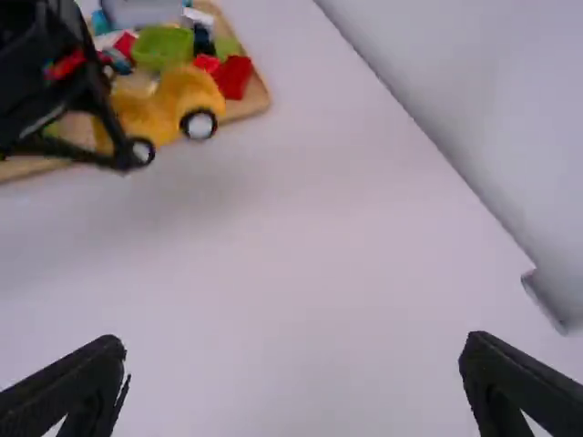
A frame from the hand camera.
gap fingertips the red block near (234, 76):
43.9 centimeters
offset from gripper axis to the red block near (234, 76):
7.8 centimeters left / 4.1 centimeters up
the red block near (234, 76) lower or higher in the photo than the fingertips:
higher
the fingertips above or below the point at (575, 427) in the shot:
above
